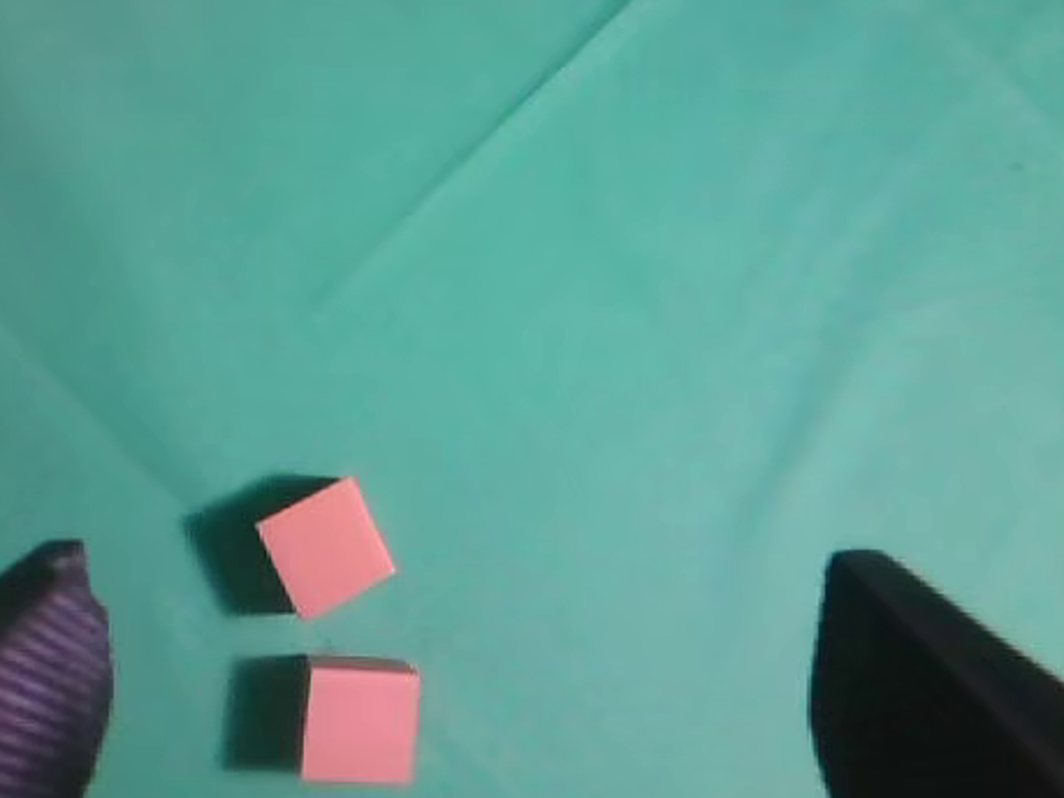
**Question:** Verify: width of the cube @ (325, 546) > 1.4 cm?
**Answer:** Yes

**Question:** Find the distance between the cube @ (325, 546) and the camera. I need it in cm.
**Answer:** About 30.8 cm

